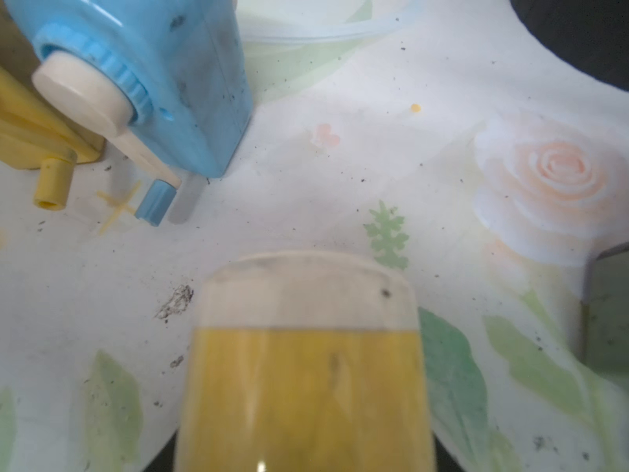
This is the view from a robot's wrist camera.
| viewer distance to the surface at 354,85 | 0.173 meters |
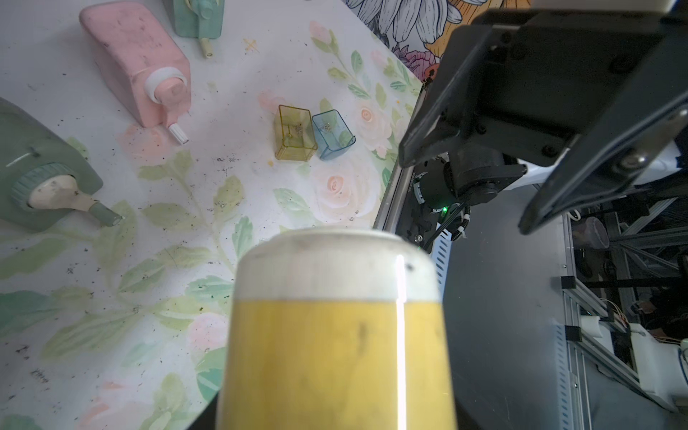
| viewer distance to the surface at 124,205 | 0.225 meters |
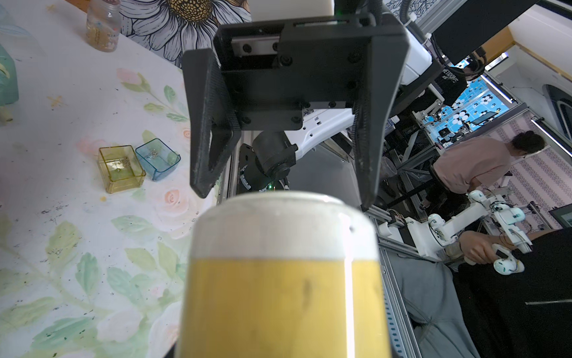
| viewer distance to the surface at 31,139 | 0.304 meters |
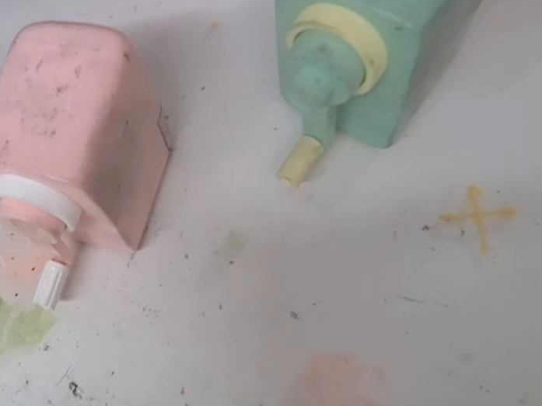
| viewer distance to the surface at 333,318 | 0.226 meters |
